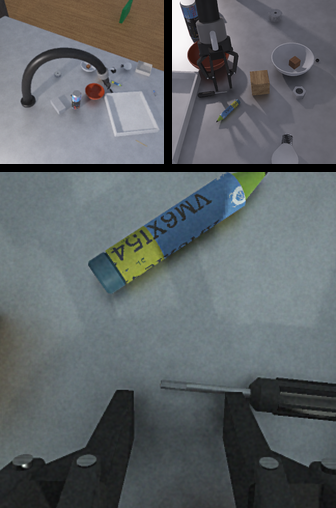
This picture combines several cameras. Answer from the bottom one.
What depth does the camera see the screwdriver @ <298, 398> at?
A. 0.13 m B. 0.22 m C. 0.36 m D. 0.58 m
A
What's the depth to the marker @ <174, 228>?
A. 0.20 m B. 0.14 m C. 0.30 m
B
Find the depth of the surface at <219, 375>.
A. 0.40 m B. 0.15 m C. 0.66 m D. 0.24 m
B
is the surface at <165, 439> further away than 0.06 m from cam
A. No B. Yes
B
